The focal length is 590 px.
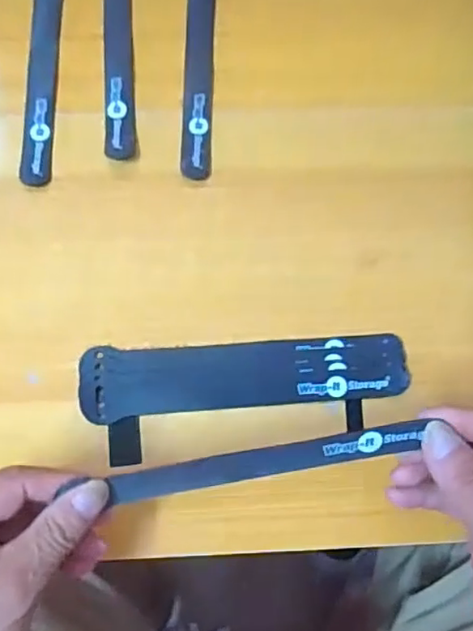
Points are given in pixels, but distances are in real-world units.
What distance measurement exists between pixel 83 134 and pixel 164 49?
8.5 cm

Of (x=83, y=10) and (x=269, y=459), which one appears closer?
(x=269, y=459)

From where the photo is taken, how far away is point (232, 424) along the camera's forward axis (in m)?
0.36

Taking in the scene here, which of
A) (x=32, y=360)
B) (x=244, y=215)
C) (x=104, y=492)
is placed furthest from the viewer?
(x=244, y=215)

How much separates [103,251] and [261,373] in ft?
0.44

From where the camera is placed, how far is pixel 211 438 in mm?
359

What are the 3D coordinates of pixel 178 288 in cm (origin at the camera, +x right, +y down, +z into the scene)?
(-3.7, -1.4, 39.6)

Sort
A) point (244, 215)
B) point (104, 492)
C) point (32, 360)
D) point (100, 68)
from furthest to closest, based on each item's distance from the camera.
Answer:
point (100, 68) > point (244, 215) > point (32, 360) > point (104, 492)

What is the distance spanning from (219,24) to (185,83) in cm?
5.2

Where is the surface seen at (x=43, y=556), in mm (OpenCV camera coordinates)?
(-88, 110, 257)

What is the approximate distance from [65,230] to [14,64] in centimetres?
13.0

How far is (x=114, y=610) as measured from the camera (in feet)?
1.39

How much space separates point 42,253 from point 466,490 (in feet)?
0.98

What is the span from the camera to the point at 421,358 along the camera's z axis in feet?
1.25

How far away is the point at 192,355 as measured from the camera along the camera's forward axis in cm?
38.1

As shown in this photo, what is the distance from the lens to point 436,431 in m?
0.28

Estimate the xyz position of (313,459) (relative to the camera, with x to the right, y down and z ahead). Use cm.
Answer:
(4.0, 7.5, 29.5)

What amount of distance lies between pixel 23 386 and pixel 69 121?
0.19m

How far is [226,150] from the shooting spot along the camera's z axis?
429 millimetres

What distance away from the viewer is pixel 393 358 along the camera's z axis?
1.220ft

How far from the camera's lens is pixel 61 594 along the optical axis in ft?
1.34

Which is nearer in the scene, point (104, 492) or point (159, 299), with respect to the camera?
point (104, 492)

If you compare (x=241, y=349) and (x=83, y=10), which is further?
(x=83, y=10)
